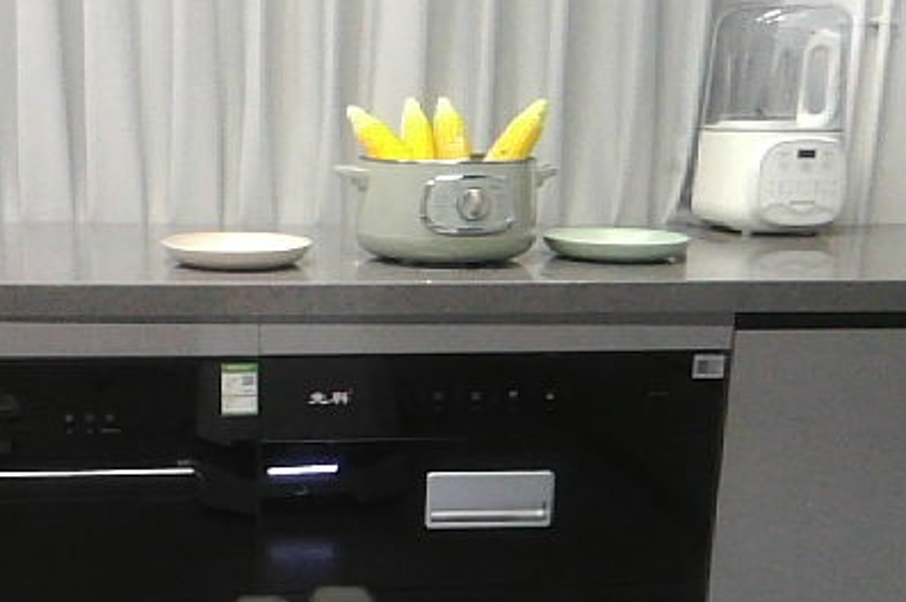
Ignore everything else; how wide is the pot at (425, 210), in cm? About 12.7 centimetres.
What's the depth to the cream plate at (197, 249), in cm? About 139.7 centimetres.
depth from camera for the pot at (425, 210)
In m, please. About 1.412 metres.
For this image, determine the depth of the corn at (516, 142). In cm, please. About 149.3 centimetres.
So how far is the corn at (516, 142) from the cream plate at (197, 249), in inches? About 17.7 inches.
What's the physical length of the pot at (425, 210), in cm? About 22.6 centimetres.
